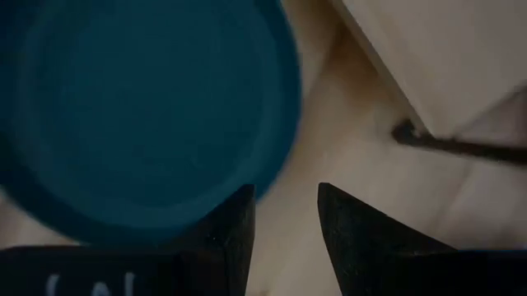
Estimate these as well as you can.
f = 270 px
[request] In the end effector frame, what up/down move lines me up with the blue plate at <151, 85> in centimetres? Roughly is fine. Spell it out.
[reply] four centimetres up
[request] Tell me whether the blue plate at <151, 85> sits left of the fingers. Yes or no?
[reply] yes
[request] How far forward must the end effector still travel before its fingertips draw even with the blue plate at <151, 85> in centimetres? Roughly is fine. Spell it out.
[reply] nine centimetres
